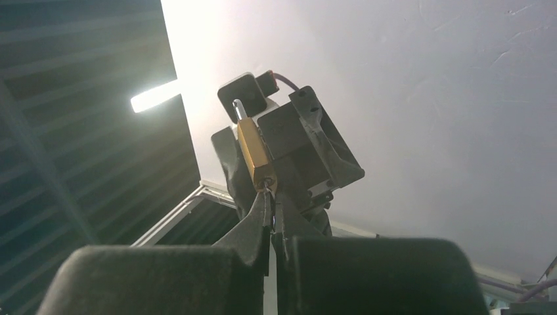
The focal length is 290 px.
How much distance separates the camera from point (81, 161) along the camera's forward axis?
1.990 metres

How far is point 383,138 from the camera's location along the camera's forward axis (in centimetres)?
61.0

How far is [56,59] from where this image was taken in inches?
69.71

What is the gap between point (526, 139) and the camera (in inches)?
18.95

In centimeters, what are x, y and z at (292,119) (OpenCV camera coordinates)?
(1.3, -3.8, 26.5)

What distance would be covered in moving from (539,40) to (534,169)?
224mm

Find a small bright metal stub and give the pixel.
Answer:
(239, 109)

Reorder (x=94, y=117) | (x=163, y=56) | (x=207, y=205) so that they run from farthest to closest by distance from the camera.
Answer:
(x=207, y=205)
(x=163, y=56)
(x=94, y=117)

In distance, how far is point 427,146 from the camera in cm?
57.1

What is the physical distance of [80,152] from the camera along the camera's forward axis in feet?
6.482

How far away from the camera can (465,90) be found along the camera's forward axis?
487 millimetres

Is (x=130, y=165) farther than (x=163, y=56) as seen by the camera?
No

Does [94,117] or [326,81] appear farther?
[94,117]

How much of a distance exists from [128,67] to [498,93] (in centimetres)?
243.2

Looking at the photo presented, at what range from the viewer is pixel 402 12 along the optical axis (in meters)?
0.475

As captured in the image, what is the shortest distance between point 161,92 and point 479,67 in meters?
2.425

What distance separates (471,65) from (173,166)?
269.0 centimetres

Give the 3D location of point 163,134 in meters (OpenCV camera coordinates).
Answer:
(-1.070, -0.238, 2.640)
